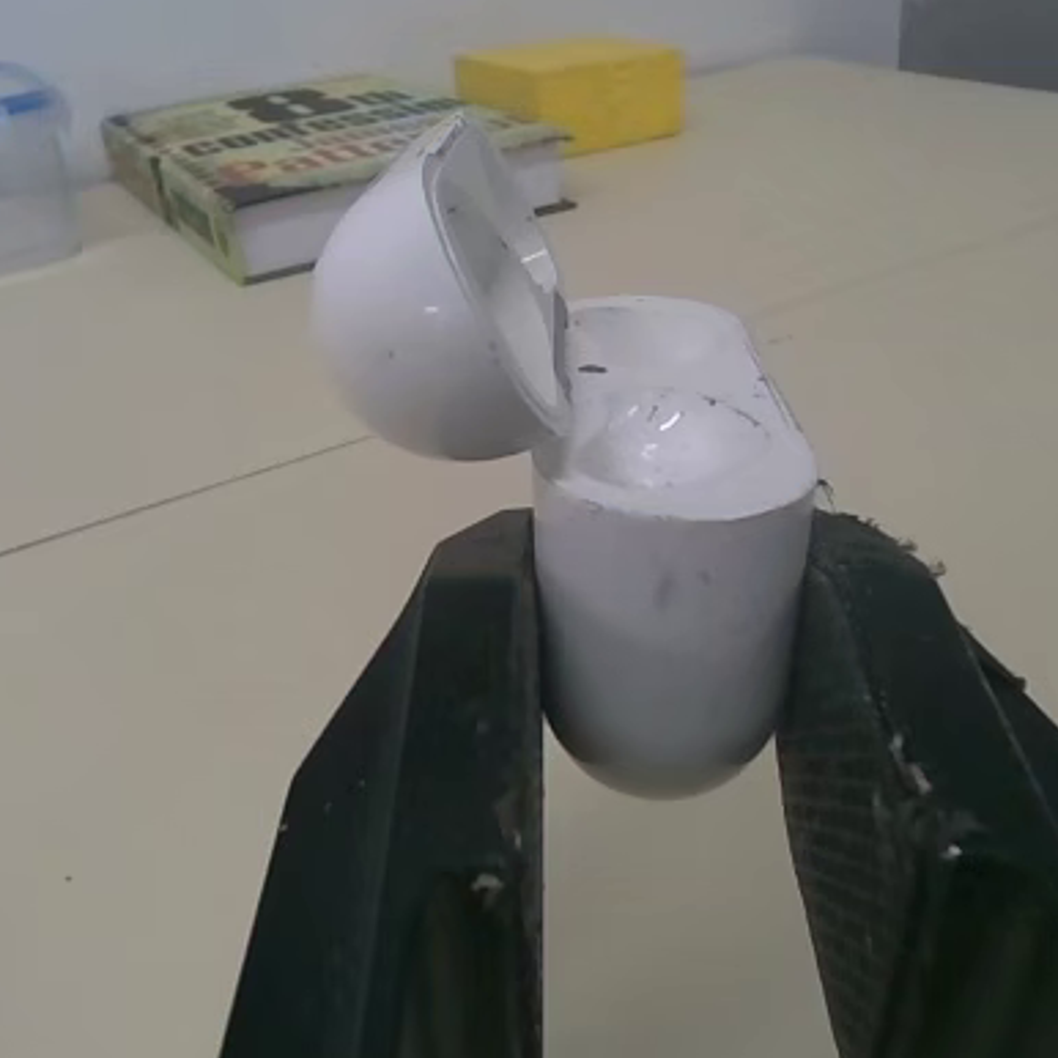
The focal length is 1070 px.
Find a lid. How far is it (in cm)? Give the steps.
Position in the image: (439, 305)
Edge pixels: (376, 181), (512, 453)
Size in the image = √((512 - 376)² + (453 - 181)²) = 304 px
Actual size ≈ 2.1 cm
Depth = focal length × actual size / size in the image = 1070 × 2.1 / 304 = 7.4 cm
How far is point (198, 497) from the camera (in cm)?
29.1
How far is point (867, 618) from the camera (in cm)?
7.2
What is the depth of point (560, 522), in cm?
7.6
